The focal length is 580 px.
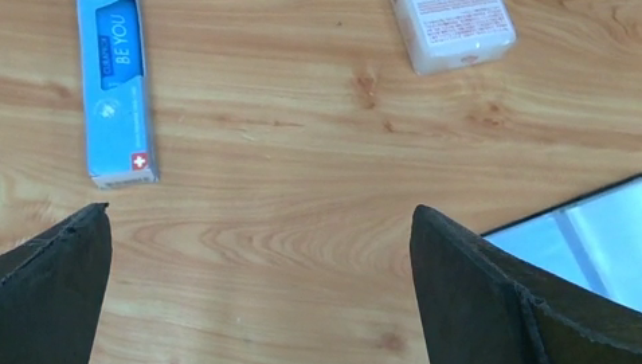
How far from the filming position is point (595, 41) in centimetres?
44.3

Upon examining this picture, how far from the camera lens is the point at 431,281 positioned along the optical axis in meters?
0.135

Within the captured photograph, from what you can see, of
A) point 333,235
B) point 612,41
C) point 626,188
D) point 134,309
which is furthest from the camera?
point 612,41

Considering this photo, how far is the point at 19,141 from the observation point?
0.368 m

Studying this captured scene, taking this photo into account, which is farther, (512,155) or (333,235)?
(512,155)

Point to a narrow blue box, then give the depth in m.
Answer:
(116, 69), 0.361 m

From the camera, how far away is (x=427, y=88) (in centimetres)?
41.6

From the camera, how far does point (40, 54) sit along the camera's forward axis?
1.266 feet

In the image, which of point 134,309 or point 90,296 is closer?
point 90,296

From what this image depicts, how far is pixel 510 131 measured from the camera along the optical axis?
1.360 feet

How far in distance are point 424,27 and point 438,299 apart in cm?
29.9

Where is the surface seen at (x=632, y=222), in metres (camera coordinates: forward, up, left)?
(0.397, -0.025, -0.200)

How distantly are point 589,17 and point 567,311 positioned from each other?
42.3cm

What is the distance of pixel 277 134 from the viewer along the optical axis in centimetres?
39.2

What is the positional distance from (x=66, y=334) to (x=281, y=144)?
28.6 centimetres

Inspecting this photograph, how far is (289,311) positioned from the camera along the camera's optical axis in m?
0.362

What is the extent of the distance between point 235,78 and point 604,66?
269mm

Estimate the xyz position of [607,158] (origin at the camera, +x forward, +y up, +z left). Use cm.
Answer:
(41.8, 1.7, -19.6)
